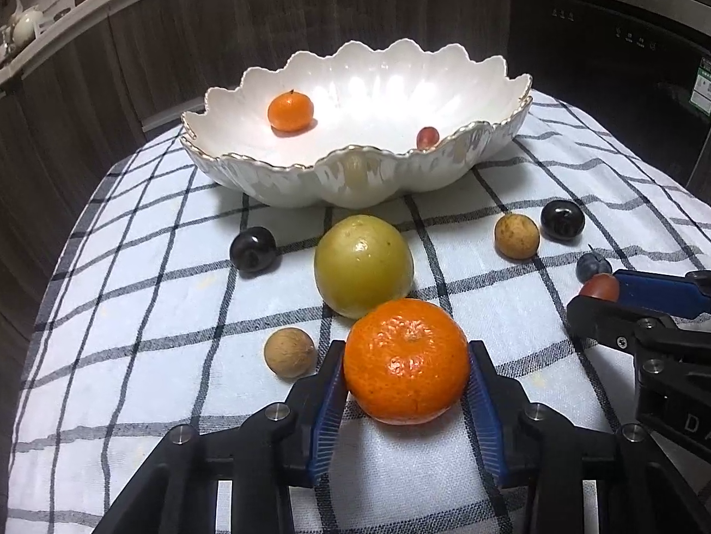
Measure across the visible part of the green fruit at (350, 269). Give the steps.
True size ≈ 4.5 cm
Endpoints: (316, 286), (406, 242)
Size in pixels = √((406 - 316)² + (286 - 242)²) = 100 px
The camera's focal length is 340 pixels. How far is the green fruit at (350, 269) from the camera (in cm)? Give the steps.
Depth = focal length · true size / size in pixels = 340 · 4.5 / 100 = 15.3 cm
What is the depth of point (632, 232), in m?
0.194
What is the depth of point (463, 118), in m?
0.285
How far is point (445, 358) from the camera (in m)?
0.100
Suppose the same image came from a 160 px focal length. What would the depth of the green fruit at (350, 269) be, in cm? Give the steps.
Depth = focal length · true size / size in pixels = 160 · 4.5 / 100 = 7.2 cm
